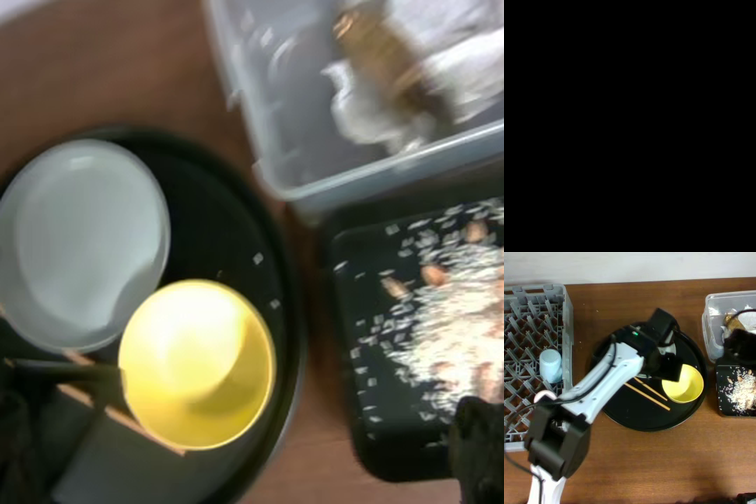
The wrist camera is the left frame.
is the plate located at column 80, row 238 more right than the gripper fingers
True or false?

false

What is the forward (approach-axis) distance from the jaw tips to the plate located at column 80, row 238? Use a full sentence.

Projected onto the approach axis, the distance from the fingertips to the plate located at column 80, row 238 comes to 319 mm.

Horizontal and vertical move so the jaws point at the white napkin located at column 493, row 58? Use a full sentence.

For a straight-on approach to the white napkin located at column 493, row 58, shift the end effector 186 mm right and 63 mm up.

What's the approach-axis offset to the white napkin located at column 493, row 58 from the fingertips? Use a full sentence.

The along-axis distance from the fingertips to the white napkin located at column 493, row 58 works out to 289 mm.

